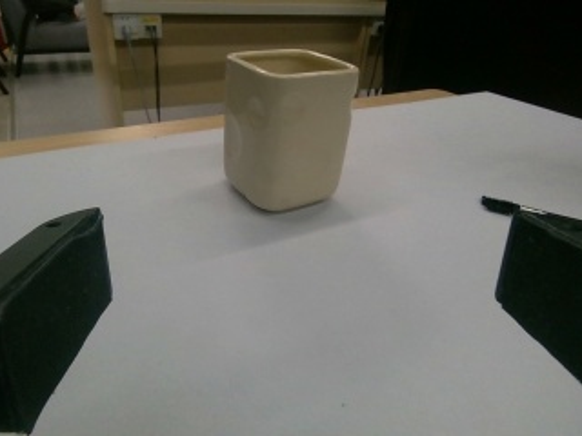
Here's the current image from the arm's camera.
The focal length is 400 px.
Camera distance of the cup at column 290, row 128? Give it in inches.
10.6 inches.
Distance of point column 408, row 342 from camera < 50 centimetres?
Yes.
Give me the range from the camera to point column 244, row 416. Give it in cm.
17.1 centimetres.
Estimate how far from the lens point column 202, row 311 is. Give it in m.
0.219 metres.
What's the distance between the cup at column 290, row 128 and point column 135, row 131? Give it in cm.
29.6 centimetres.
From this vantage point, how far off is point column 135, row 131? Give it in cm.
48.5 centimetres.
